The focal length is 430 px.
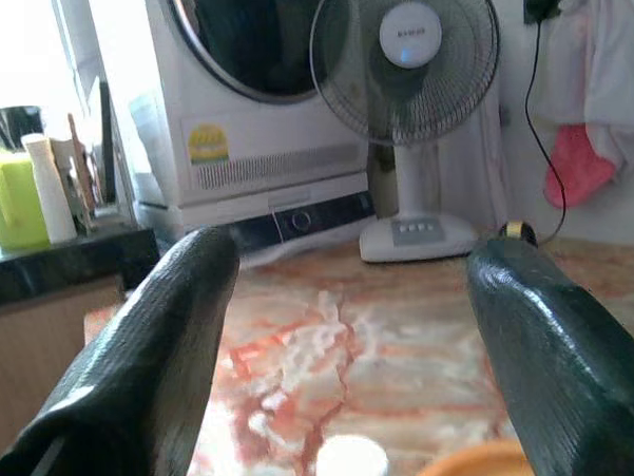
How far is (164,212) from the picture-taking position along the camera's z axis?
1.076 metres

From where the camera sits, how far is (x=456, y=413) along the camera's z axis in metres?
0.377

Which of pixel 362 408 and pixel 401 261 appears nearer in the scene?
pixel 362 408

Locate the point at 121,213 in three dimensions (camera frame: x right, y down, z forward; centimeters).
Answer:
(-50.4, -6.3, 109.4)

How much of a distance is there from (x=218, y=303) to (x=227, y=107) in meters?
0.946

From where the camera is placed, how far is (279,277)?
0.852m

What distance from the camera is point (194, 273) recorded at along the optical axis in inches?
3.15

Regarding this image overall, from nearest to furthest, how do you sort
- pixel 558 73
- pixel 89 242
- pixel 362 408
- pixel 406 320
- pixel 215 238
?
pixel 215 238
pixel 362 408
pixel 406 320
pixel 558 73
pixel 89 242

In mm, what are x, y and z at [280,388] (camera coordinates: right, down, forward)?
(-40, 163, 458)

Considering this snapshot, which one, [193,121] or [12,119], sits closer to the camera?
[193,121]

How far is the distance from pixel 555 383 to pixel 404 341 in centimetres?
47.4

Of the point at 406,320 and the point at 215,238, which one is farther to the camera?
the point at 406,320

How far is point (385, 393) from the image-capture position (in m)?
0.422

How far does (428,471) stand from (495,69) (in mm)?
711

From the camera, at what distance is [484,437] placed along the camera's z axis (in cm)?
34.2

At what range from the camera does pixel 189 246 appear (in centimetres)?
9.0

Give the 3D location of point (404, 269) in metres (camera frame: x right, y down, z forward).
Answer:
(0.164, 0.059, 0.793)

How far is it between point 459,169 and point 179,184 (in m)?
0.662

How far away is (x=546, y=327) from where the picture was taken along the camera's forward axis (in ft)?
0.219

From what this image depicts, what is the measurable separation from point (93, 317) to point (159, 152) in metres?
0.413

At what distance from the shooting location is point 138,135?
111.5cm

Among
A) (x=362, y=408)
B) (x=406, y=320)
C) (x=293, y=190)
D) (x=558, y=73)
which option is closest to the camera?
(x=362, y=408)

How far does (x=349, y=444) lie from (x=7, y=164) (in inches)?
41.88
